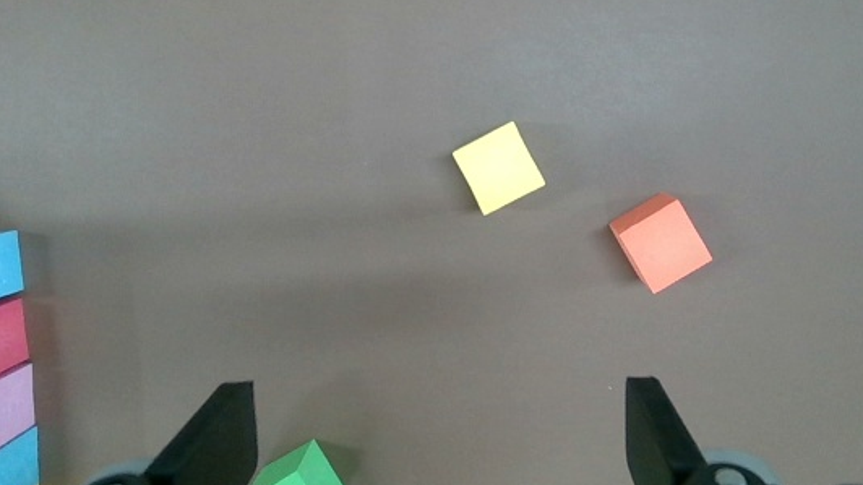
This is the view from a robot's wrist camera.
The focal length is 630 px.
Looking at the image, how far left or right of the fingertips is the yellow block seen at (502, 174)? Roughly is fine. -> right: 0.03m
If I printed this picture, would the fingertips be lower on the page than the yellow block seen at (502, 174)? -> yes
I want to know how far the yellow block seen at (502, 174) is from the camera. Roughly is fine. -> about 0.54m
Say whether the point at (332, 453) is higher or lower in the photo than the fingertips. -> lower
